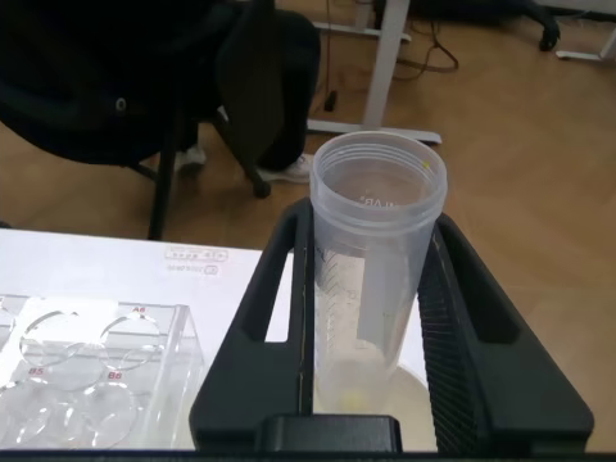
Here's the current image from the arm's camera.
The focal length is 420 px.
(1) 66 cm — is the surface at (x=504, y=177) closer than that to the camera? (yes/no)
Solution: No
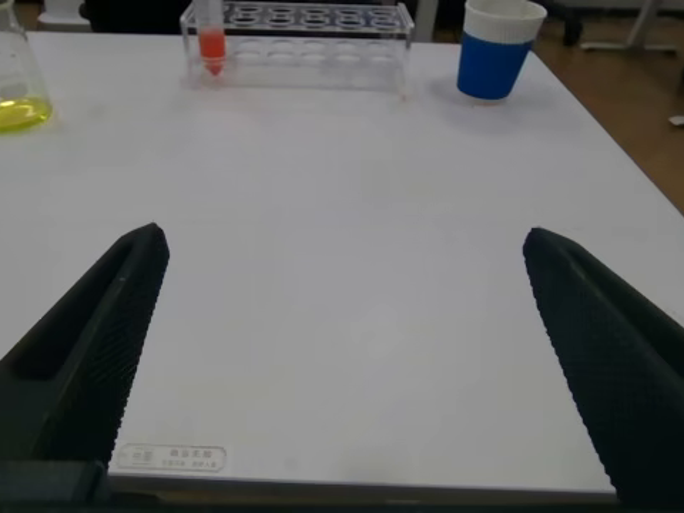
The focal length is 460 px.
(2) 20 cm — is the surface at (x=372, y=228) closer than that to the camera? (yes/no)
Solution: No
